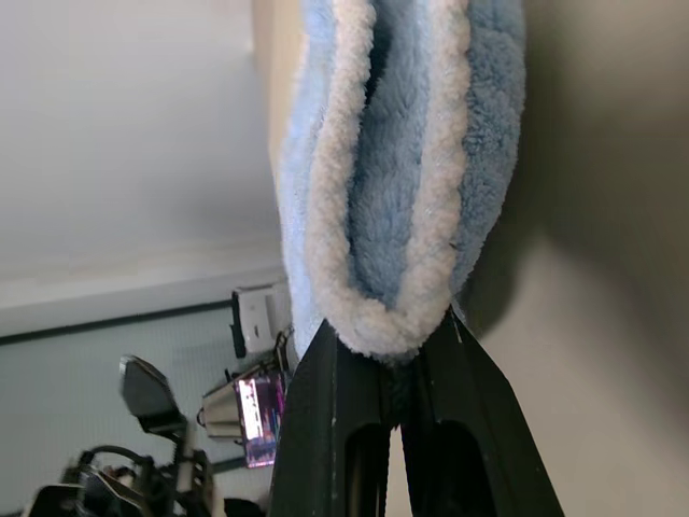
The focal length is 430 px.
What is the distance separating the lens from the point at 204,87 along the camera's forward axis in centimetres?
82.6

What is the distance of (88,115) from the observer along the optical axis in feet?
2.738

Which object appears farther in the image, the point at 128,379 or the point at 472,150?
the point at 128,379

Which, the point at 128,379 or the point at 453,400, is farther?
the point at 128,379

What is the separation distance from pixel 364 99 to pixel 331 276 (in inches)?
1.24

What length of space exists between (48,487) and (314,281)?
0.954 feet

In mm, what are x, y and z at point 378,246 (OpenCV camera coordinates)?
(6, -2, 69)

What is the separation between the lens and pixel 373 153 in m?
0.075

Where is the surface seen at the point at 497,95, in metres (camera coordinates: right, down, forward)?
(0.027, -0.029, 0.074)

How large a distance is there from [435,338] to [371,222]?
0.021 m

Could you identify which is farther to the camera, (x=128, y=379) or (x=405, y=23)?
(x=128, y=379)

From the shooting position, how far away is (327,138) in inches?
2.77

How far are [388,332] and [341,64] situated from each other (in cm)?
4.6

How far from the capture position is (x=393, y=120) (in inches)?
2.90

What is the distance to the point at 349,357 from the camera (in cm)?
6.4

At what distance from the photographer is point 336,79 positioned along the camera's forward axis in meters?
0.072

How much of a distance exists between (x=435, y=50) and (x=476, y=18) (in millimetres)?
13

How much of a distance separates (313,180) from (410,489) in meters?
0.053

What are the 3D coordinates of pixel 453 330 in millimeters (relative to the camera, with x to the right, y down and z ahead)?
(18, 11, 69)

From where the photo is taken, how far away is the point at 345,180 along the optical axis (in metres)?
0.069

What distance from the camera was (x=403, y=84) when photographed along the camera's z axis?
0.239ft
